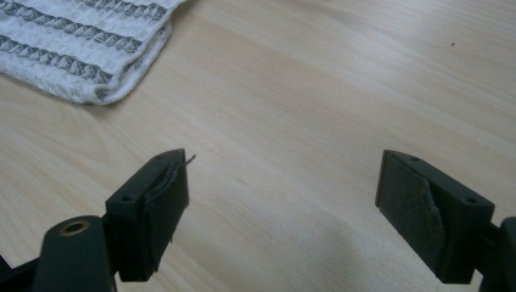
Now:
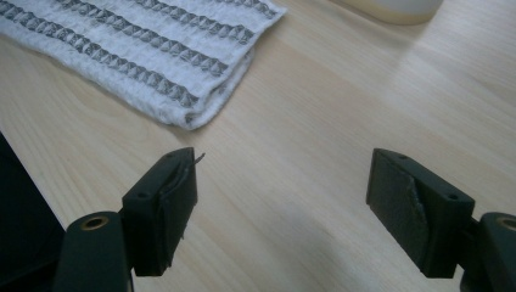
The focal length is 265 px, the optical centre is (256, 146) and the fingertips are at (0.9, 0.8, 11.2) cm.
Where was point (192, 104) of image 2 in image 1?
[107, 81]
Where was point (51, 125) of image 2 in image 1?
out of view
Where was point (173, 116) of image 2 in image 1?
[83, 92]
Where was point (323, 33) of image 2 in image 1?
[239, 4]
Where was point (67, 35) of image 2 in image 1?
out of view
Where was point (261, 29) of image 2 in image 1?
[173, 5]
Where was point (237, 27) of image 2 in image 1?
[151, 5]
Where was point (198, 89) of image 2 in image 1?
[112, 66]
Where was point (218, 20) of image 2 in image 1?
[133, 1]
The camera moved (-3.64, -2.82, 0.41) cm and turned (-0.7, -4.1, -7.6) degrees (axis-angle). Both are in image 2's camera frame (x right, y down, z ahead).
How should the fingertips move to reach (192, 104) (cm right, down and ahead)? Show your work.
Same point in image 1: (107, 81)
Lens distortion: small
Corrected for the turn = (107, 81) rotated by (0.7, 4.1, 7.6) degrees = (140, 63)
Parallax in x = 140 - 192 = -52 px
Pixels from centre = 140 - 256 = -116 px
Depth = (focal length * move right - pixels from centre * move ahead) / parallax = (265 * (-3.64) - (-116) * 0.41) / (-52) = (-964.6 - (-47.56)) / (-52) = -917.04 / (-52) = 17.6 cm
Right of the camera = (x - centre x) * depth / focal length = (192 - 256) * 17.6 / 265 = -4.3 cm
Down from the camera = (y - centre y) * depth / focal length = (104 - 146) * 17.6 / 265 = -2.8 cm
From the fingertips = (right, down, depth) - fingertips = (-4.3, -2.8, 17.6) - (0.9, 0.8, 11.2) = (-5.2, -3.6, 6.4) cm
Between the fingers? no
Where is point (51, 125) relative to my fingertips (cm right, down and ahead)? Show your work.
Same point in image 1: out of view, so can't triangulate
Depth by eye ~ 17.1 cm
Right of the camera ~ -13.4 cm
Down from the camera ~ -1.4 cm
From the fingertips = (right, down, depth) - fingertips = (-13.4, -1.4, 17.1) - (0.9, 0.8, 11.2) = (-14.3, -2.2, 5.9) cm
Between the fingers? no
